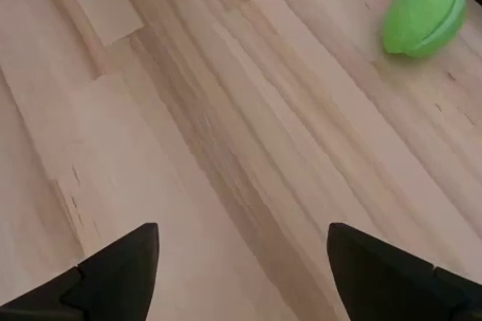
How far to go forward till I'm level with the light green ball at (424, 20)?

0.179 metres from the fingertips.

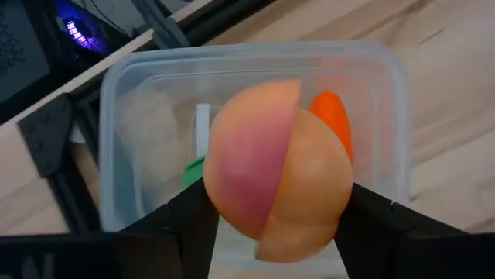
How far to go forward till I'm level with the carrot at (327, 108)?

0.087 metres from the fingertips.

